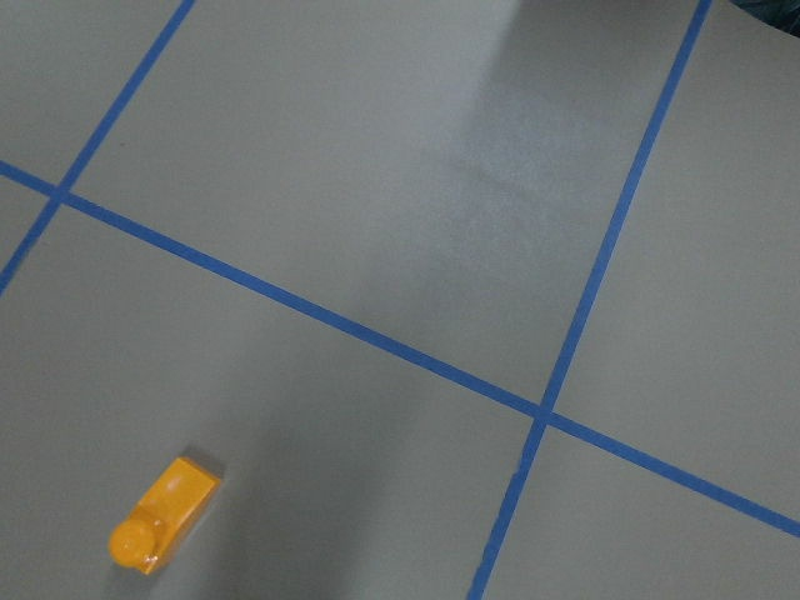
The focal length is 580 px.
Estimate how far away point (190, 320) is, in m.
0.422
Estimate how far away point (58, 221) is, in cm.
43.5
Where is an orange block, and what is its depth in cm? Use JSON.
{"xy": [145, 540], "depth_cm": 33.9}
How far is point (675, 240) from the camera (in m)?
0.458
